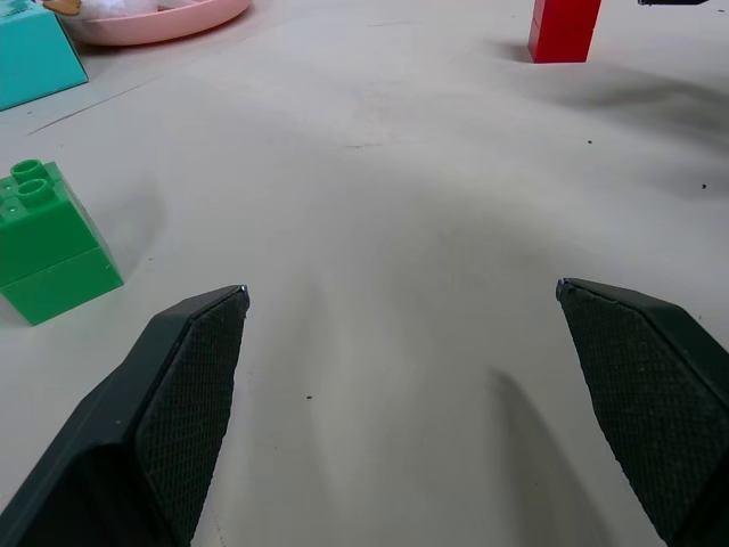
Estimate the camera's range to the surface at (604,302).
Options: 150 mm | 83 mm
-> 83 mm
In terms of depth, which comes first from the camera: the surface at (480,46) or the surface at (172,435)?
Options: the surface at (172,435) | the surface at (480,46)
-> the surface at (172,435)
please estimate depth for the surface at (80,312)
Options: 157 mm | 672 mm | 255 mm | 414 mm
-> 157 mm
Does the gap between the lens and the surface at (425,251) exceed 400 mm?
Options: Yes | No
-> No
